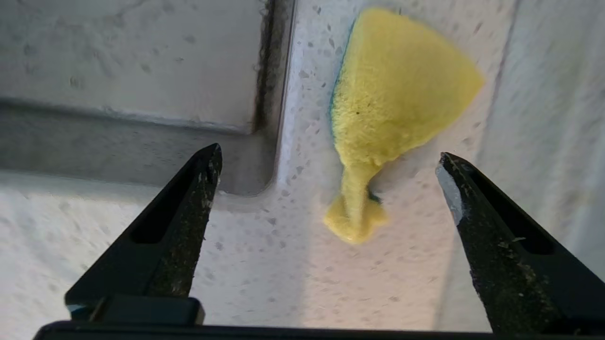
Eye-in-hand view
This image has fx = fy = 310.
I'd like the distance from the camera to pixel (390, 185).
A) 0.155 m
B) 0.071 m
A
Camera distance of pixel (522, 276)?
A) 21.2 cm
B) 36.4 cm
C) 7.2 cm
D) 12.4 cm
C
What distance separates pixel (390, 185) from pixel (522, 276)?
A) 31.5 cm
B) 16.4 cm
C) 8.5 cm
C
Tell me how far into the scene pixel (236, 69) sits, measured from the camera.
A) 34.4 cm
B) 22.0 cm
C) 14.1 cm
A
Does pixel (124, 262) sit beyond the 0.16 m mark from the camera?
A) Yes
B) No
B
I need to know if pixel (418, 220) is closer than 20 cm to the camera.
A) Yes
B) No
A
